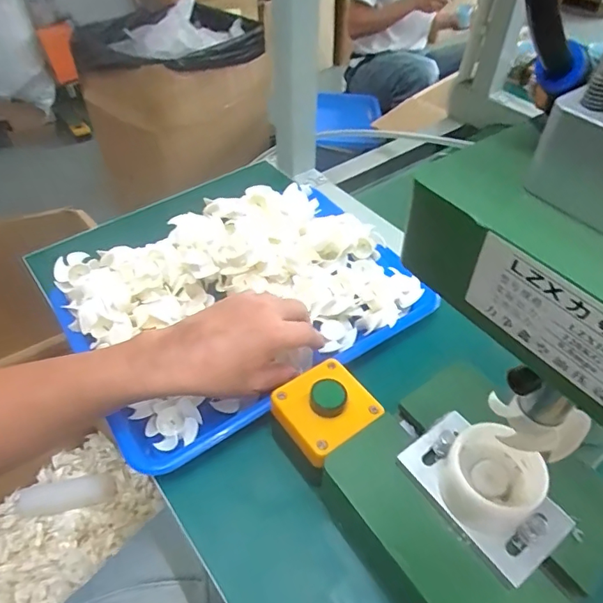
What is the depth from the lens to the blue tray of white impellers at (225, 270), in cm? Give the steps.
Edge pixels: (112, 436), (401, 259)
True span parallel to the image plane ≈ 33.8 cm
Span in the image = √((401 − 112)² + (436 − 259)²) = 339 px
Focal length ≈ 480 px
Distance from the camera = focal length × true span / span in the image = 480 × 33.8 / 339 = 47.9 cm
